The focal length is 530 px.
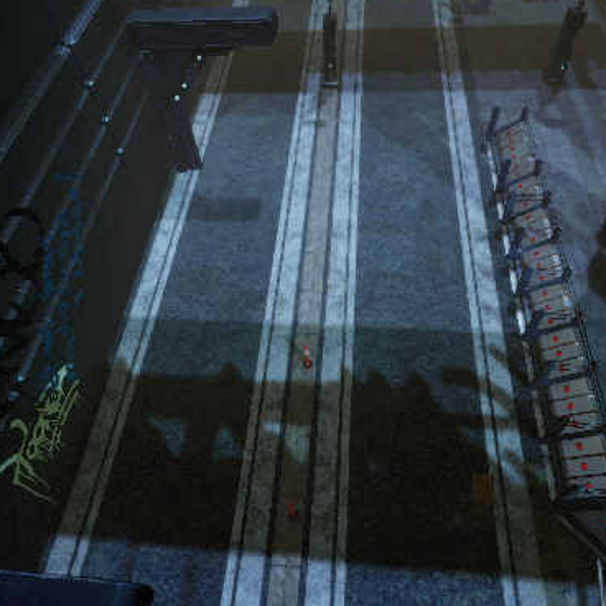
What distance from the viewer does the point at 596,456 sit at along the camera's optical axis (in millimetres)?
10277

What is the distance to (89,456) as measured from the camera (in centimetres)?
1165

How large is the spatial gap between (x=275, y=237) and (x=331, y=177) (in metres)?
2.87

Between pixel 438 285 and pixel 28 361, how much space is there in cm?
937

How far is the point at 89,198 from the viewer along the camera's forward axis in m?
11.2

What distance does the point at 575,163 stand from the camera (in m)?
15.5

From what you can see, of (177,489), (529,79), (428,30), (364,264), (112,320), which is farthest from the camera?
(428,30)

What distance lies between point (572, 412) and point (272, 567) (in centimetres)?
666

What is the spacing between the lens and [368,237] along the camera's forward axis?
14462 millimetres

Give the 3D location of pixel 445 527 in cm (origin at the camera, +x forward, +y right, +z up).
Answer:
(1043, 272, -425)

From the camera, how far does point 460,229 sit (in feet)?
47.2

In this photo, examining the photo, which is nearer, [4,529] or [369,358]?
[4,529]

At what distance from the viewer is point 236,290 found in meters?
13.8

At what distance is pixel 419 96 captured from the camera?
17742mm

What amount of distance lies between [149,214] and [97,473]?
7026 millimetres

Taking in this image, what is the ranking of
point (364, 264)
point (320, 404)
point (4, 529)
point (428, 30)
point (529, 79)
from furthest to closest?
1. point (428, 30)
2. point (529, 79)
3. point (364, 264)
4. point (320, 404)
5. point (4, 529)

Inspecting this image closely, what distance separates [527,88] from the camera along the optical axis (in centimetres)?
1757

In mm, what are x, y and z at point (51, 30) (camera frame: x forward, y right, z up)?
(9767, -4840, 5272)

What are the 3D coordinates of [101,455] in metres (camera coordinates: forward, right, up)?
(11.66, -4.38, -3.26)

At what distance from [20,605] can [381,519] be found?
669 centimetres

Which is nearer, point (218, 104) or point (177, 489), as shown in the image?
point (177, 489)

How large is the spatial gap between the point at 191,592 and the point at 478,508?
565 cm
